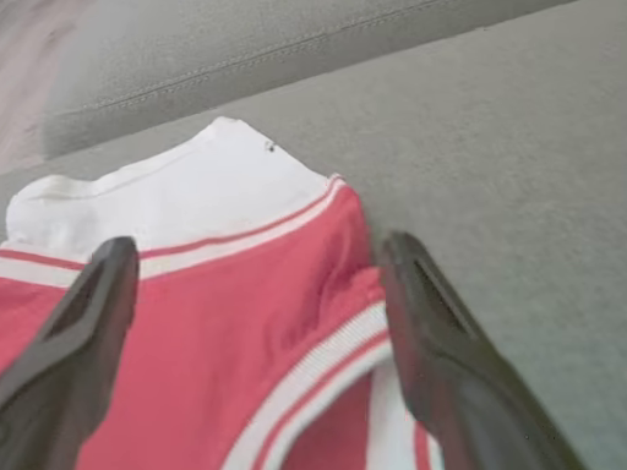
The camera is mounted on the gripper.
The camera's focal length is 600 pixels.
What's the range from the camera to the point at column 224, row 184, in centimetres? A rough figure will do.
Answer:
The camera is 26 centimetres from the point at column 224, row 184.
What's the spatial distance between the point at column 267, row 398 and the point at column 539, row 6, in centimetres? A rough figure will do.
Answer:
About 42 centimetres.
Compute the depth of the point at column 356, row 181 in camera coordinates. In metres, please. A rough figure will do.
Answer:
Maybe 0.25 metres.
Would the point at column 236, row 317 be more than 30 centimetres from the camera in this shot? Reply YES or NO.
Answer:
NO
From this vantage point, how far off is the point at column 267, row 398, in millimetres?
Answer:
Maybe 168 millimetres.
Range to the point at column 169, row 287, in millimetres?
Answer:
Depth: 214 millimetres.
